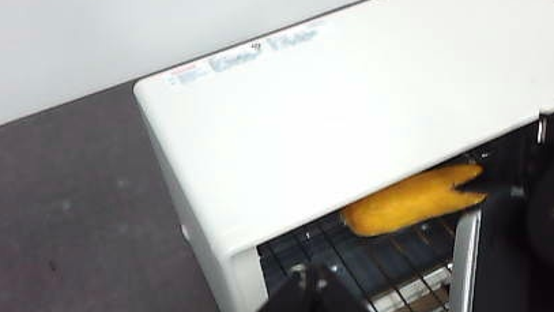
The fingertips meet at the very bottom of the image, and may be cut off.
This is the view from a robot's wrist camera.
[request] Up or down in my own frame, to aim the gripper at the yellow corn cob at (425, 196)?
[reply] down
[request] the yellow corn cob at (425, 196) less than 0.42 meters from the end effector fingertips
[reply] yes
